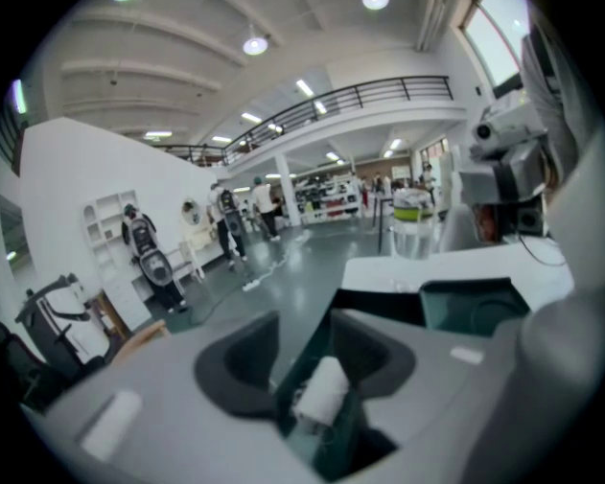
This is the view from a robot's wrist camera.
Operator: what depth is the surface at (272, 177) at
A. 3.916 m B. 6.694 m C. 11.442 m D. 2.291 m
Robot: B
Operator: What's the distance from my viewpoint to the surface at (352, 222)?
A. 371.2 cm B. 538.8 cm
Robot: A
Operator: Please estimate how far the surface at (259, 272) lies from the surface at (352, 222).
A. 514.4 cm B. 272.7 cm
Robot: B
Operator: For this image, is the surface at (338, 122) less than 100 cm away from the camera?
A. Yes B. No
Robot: B
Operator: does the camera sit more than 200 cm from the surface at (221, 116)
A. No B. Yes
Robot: B
